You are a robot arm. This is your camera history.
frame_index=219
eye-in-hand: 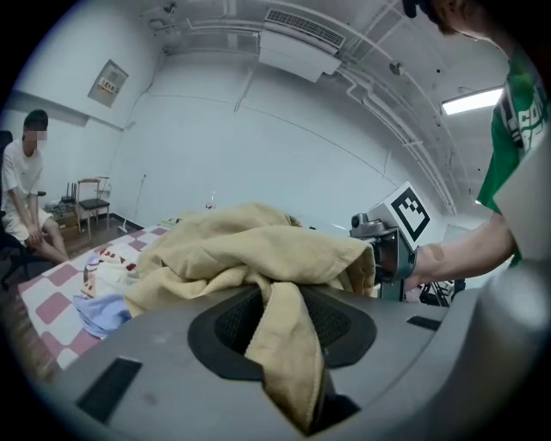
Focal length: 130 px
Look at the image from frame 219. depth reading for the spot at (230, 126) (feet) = 5
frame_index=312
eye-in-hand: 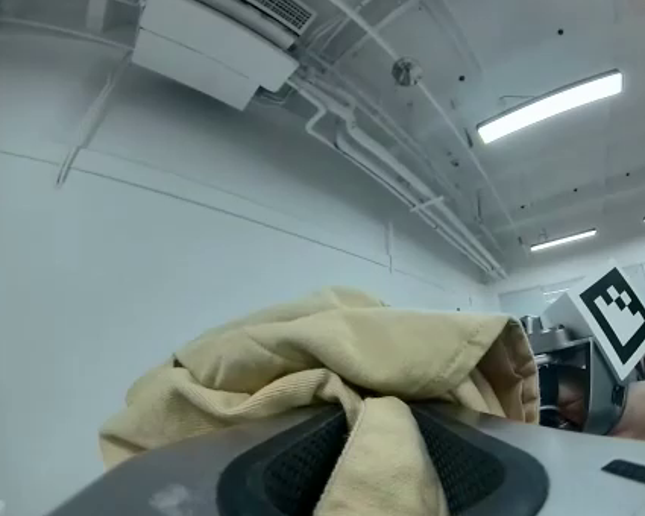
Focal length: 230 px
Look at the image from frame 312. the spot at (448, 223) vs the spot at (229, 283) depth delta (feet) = 4
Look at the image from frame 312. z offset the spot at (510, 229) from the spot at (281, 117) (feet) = 5
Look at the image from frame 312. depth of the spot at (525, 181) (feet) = 8
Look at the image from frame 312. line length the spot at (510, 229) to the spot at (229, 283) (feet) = 15
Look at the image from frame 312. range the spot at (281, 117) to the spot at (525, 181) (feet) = 11
